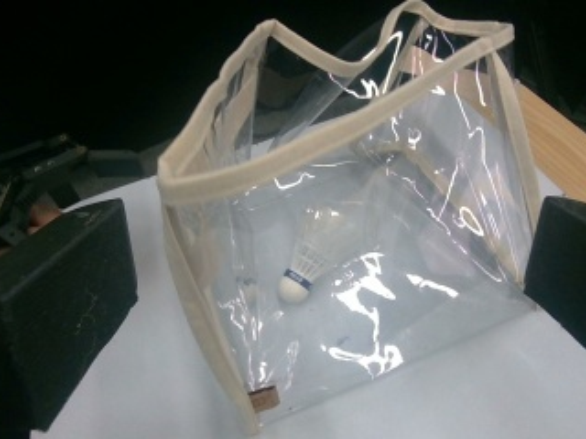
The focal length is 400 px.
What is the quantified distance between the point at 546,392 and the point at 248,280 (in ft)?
0.79

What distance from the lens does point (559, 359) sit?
0.929 feet

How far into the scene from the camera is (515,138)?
0.26 m

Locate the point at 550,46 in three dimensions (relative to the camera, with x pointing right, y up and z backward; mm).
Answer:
(867, 584, -1313)

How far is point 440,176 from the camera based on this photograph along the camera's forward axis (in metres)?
0.39

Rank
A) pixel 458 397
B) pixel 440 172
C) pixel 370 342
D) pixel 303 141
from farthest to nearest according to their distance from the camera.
pixel 440 172 > pixel 370 342 > pixel 458 397 > pixel 303 141

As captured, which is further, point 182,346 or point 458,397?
point 182,346

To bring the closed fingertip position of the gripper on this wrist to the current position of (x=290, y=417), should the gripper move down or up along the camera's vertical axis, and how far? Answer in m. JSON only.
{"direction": "down", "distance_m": 0.133}

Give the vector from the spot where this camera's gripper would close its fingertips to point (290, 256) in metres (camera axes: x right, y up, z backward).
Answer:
(-0.014, -0.026, -0.250)

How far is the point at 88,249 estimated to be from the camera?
0.07 m

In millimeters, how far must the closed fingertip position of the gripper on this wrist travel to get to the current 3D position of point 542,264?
51

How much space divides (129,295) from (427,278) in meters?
0.29

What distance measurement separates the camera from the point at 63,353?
0.214 ft

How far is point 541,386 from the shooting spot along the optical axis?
0.898 feet

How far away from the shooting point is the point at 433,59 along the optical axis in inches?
14.44

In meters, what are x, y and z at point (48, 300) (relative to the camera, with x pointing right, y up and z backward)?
(-0.038, -0.013, -0.062)

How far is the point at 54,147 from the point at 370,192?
0.28m

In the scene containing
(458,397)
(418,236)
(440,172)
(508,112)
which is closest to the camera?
(508,112)

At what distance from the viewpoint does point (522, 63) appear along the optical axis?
137.7cm

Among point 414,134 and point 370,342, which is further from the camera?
point 414,134

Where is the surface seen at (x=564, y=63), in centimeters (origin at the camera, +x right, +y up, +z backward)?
(91.2, 52.6, -130.6)

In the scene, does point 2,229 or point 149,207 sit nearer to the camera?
point 2,229

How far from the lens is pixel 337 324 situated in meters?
0.32

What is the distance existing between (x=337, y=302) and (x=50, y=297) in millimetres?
284

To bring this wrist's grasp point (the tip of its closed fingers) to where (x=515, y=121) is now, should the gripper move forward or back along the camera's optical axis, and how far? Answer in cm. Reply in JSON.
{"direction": "forward", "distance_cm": 14.2}

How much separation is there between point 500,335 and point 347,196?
181 millimetres

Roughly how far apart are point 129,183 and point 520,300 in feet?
1.36
